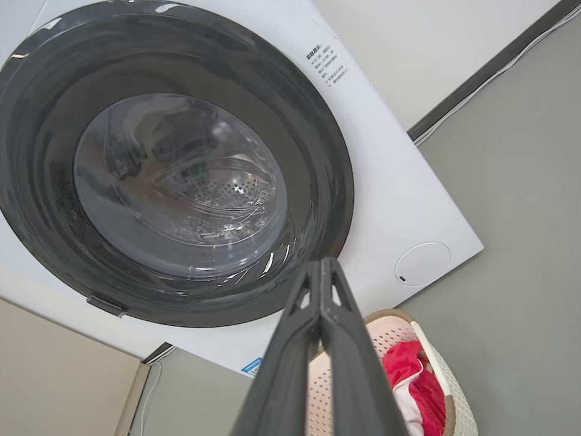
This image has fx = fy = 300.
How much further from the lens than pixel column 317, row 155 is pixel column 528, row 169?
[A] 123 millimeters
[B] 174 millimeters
B
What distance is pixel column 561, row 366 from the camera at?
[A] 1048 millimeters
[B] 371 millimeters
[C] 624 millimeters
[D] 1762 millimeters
B
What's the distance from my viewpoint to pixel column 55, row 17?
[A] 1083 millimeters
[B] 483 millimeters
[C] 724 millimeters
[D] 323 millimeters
D
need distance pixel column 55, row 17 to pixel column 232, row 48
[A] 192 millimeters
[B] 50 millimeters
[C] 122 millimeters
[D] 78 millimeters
A
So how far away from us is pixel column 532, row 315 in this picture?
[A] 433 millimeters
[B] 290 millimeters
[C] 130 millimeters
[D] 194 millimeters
A
